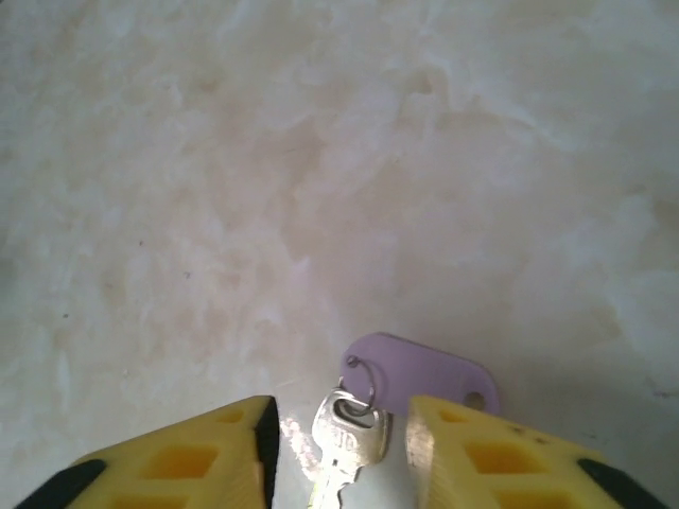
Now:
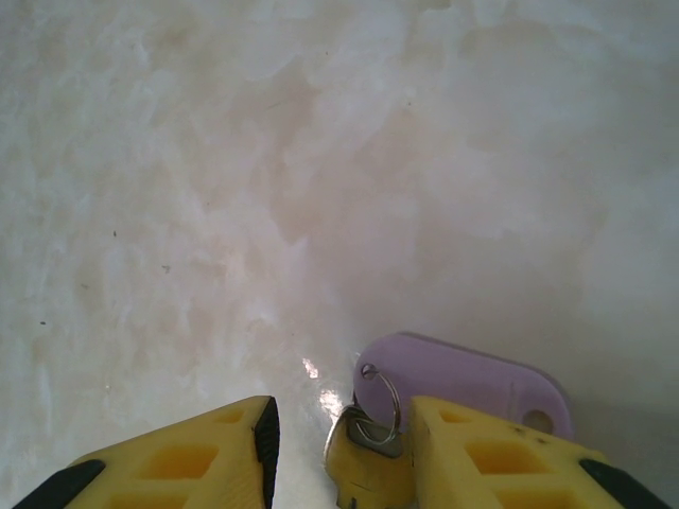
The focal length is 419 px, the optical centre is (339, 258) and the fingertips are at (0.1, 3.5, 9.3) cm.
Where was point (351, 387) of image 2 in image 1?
[338, 373]
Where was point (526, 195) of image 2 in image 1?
[477, 238]
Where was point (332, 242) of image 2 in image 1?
[330, 262]
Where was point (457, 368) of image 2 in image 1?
[420, 361]
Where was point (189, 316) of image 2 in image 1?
[205, 315]
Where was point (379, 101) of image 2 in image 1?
[373, 157]
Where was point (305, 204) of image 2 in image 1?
[310, 231]
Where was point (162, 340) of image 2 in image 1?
[179, 335]
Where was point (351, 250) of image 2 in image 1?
[345, 269]
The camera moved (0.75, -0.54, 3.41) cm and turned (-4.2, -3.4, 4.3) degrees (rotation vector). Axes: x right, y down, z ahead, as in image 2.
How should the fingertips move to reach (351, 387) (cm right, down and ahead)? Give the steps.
In image 1: (338, 373)
Lens distortion: small
Without the rotation = (338, 373) rotated by (4.2, 3.4, -4.3) degrees = (370, 340)
Disparity in y = 340 - 387 = -47 px
Pixels from centre = 340 - 258 = 82 px
Depth = (focal length * move down - pixels from centre * move ahead) / disparity = (419 * (-0.54) - 82 * 3.41) / (-47) = (-226.26 - 279.62) / (-47) = -505.88 / (-47) = 10.8 cm
Right of the camera = (x - centre x) * depth / focal length = (351 - 339) * 10.8 / 419 = 0.3 cm
Down from the camera = (y - centre y) * depth / focal length = (387 - 258) * 10.8 / 419 = 3.3 cm
From the fingertips = (right, down, depth) - fingertips = (0.3, 3.3, 10.8) - (0.1, 3.5, 9.3) = (0.2, -0.2, 1.5) cm
Would closing now pinch that exact spot? maybe
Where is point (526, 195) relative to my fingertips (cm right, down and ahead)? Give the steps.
In image 1: (477, 238)
Lens distortion: small
Without the rotation = (477, 238) rotated by (4.2, 3.4, -4.3) degrees = (503, 195)
Disparity in x = 503 - 526 = -23 px
Pixels from centre = 503 - 339 = 164 px
Depth = (focal length * move right - pixels from centre * move ahead) / disparity = (419 * 0.75 - 164 * 3.41) / (-23) = (314.25 - 559.24) / (-23) = -244.99 / (-23) = 10.7 cm
Right of the camera = (x - centre x) * depth / focal length = (526 - 339) * 10.7 / 419 = 4.8 cm
Down from the camera = (y - centre y) * depth / focal length = (195 - 258) * 10.7 / 419 = -1.6 cm
From the fingertips = (right, down, depth) - fingertips = (4.8, -1.6, 10.7) - (0.1, 3.5, 9.3) = (4.7, -5.1, 1.4) cm
Would closing now pinch that exact spot? no
